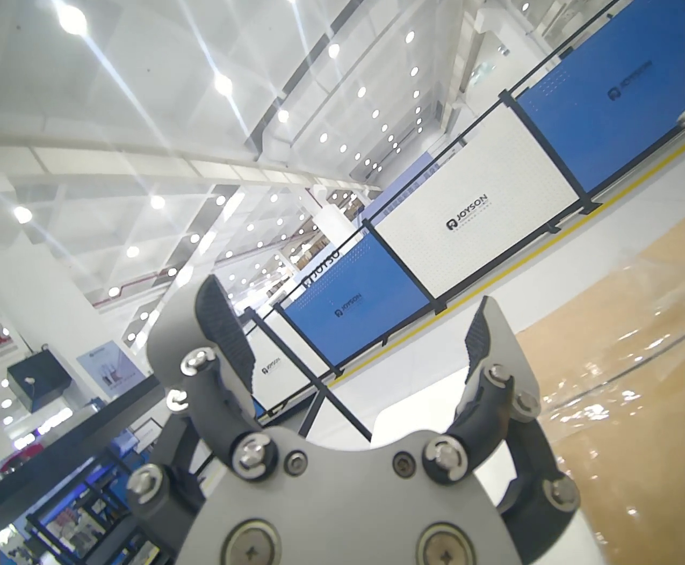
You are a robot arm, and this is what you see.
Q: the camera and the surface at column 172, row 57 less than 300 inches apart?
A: Yes.
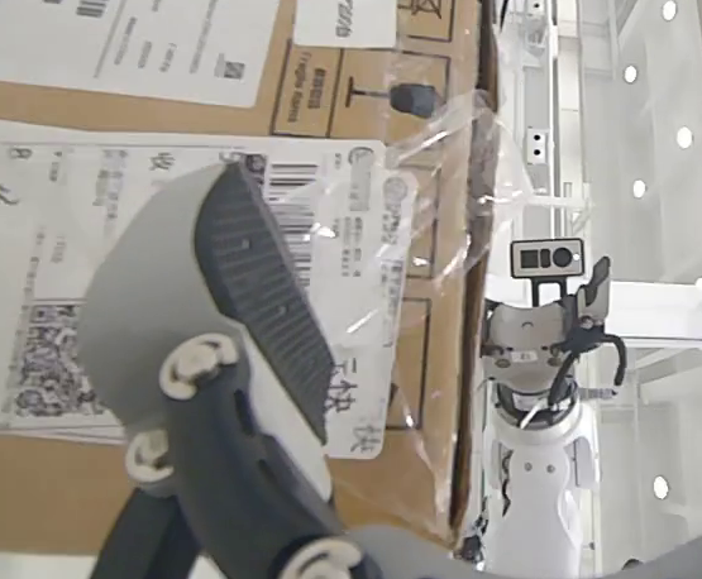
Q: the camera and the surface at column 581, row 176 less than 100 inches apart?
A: No.
